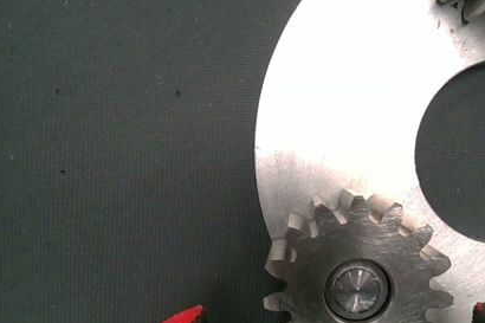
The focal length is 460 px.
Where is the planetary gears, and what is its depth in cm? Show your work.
Location: (355, 301)
Edge pixels: (270, 254), (425, 315)
Apparent size = √((425 − 270)² + (315 − 254)²) = 167 px
Actual size ≈ 3.6 cm
Depth = focal length × actual size ÷ apparent size = 460 × 3.6 ÷ 167 = 9.9 cm
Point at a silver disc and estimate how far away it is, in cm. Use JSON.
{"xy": [334, 137], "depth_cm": 12.1}
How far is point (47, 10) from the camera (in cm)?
12.2
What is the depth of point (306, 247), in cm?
9.6
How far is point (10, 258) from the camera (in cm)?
13.0
